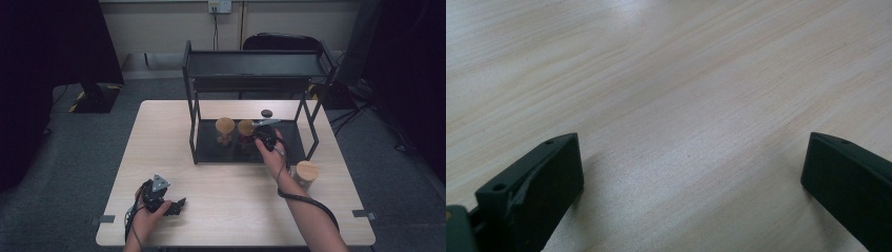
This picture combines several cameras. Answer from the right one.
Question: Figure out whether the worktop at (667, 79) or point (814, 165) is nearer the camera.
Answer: point (814, 165)

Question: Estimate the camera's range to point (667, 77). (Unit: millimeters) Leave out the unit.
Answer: 125

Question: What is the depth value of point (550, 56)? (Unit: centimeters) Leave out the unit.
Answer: 13.2

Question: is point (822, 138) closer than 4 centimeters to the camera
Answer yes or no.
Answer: no

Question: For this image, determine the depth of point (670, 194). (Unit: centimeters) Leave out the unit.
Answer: 9.8

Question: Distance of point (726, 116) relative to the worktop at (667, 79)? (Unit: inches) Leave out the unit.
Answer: 1.5

